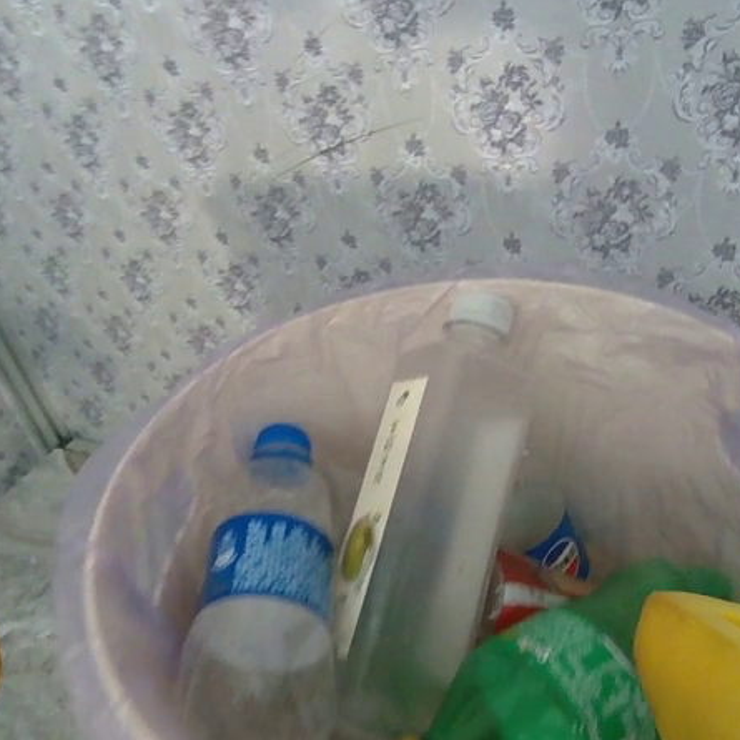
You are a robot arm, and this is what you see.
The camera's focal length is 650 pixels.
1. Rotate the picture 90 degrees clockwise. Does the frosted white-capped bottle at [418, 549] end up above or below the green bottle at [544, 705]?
above
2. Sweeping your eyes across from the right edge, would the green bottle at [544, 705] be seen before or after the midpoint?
before
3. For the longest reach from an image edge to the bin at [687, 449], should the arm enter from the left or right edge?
left
